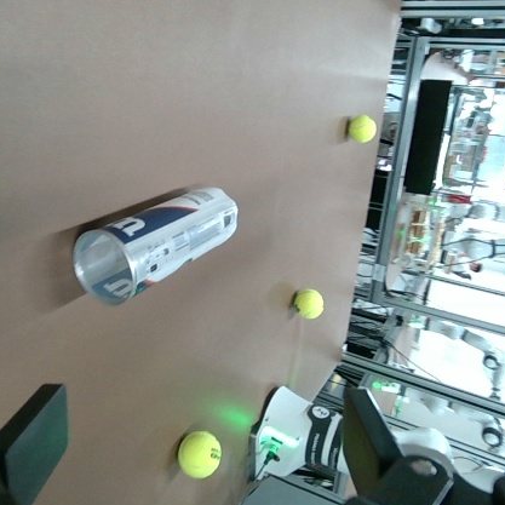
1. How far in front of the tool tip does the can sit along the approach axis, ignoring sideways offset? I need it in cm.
29.8cm
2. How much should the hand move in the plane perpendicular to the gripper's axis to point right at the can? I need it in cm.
left 6.5cm, up 2.8cm
